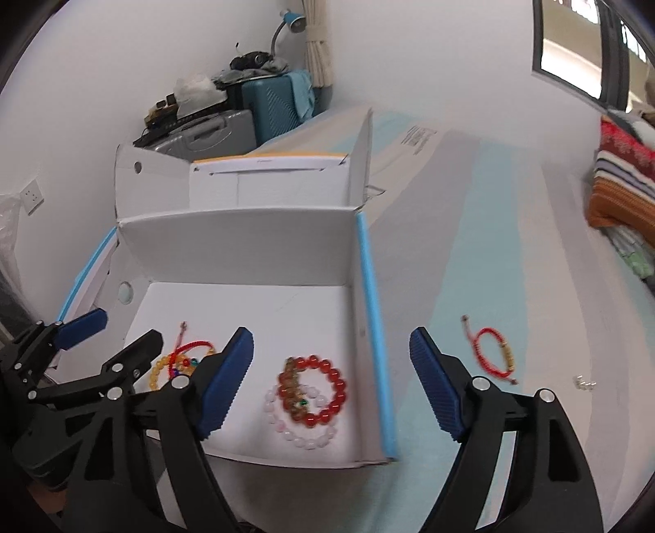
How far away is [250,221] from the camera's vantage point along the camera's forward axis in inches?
10.58

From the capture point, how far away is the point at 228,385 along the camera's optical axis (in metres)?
0.081

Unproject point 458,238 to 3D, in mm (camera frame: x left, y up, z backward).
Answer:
(-233, 54, -432)

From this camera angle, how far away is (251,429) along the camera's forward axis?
205 millimetres

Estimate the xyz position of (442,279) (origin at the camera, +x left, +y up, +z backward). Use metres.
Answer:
(-0.161, -0.019, -0.351)

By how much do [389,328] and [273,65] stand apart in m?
1.132

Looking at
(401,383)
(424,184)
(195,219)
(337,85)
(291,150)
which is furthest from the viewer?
(337,85)

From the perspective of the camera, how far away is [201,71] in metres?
0.721

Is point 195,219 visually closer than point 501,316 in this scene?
Yes

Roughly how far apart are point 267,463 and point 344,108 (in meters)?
1.313

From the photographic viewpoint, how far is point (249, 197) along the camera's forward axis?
47.3 centimetres

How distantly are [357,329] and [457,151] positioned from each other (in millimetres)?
823

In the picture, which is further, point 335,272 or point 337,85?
point 337,85

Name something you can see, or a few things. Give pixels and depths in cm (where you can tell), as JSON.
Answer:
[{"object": "red bead bracelet", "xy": [332, 390]}, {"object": "open white cardboard box", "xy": [238, 242], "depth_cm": 28.8}, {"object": "red cord bracelet", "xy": [493, 355]}]

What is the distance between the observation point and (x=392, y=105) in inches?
40.24

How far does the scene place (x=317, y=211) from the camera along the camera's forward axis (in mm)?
261

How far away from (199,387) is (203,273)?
292 millimetres

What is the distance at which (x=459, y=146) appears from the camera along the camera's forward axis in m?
0.806
